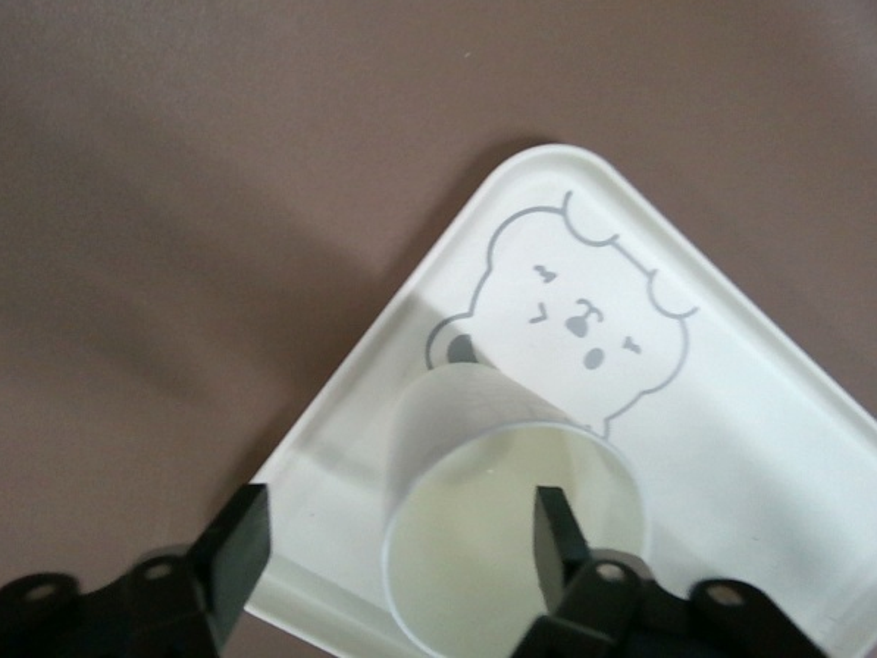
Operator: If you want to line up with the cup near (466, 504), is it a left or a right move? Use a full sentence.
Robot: To bring the tool in line with the cup near (466, 504), nudge it right.
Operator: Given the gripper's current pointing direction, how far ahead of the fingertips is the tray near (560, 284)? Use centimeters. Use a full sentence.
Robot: Ignoring sideways offset, the tray near (560, 284) is ahead of the fingertips along the approach axis by 6.2 centimeters.
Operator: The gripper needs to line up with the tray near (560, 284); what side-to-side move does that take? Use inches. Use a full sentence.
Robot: I need to move sideways to line up with the tray near (560, 284), and the move is 2.3 inches right.
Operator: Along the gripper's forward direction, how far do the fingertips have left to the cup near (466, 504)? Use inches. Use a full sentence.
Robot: The along-axis distance from the fingertips to the cup near (466, 504) works out to 2.0 inches.
